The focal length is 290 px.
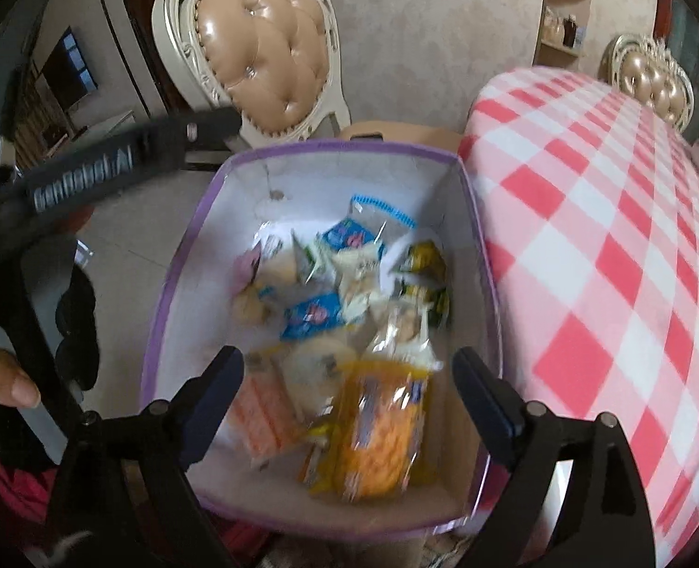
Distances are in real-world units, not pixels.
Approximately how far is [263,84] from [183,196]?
121.8 centimetres

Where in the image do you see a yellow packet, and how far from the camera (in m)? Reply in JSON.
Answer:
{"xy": [382, 428], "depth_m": 0.165}

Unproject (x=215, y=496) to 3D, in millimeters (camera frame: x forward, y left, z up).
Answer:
(139, 90, -146)

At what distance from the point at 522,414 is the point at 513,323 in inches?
3.81

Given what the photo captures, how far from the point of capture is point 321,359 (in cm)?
23.0

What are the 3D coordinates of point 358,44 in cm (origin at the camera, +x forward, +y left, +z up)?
(76.3, -3.5, 85.6)

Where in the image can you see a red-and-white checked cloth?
(600, 214)

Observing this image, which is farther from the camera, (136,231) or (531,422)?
(136,231)

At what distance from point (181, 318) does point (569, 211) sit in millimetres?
339

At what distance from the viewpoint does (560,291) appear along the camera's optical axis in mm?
153

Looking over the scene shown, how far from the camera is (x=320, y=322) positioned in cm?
25.1

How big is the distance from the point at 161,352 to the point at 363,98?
44.75 inches

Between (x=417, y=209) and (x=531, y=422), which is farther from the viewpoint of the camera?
(x=417, y=209)

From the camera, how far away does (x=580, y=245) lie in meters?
0.17

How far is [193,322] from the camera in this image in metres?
0.23

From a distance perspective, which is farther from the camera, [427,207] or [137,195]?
[137,195]

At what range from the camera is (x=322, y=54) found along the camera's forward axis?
1.621 ft

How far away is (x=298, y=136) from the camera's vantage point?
1.909 ft

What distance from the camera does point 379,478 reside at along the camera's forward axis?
0.16 meters
